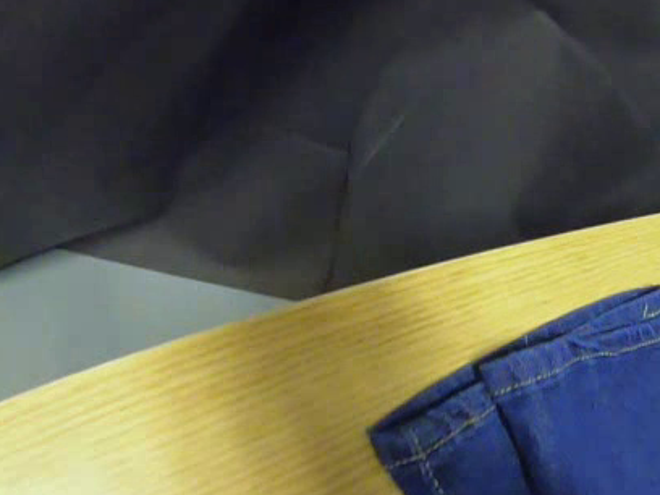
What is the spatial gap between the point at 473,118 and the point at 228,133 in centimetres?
26.7

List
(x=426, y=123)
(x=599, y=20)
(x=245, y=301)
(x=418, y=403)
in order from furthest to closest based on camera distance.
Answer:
(x=245, y=301) > (x=426, y=123) > (x=599, y=20) > (x=418, y=403)

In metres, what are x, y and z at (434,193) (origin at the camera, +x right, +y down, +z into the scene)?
(0.116, -0.071, 0.588)

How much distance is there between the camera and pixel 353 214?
679mm

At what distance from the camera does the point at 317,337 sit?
186 mm

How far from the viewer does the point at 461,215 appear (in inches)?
23.11

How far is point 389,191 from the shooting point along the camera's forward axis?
0.622 m

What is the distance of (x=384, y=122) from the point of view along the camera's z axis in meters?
0.562

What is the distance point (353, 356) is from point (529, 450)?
0.083 metres

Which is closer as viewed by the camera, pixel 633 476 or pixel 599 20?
pixel 633 476

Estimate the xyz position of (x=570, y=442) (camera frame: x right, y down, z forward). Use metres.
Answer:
(0.098, 0.093, 0.185)

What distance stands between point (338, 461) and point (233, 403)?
0.141ft

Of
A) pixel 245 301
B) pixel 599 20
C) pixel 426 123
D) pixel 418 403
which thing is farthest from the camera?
pixel 245 301

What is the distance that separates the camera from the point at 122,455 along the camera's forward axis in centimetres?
14.7

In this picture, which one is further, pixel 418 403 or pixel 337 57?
pixel 337 57

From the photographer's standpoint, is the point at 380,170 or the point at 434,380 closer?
the point at 434,380

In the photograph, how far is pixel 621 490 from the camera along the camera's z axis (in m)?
0.179

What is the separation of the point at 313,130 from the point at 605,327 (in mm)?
445

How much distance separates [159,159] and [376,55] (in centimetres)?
26.4

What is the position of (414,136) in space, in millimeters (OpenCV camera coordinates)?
(85, -138, 558)

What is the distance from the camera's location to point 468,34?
0.457 meters

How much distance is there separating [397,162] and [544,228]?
0.621 ft

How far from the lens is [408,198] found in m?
0.611
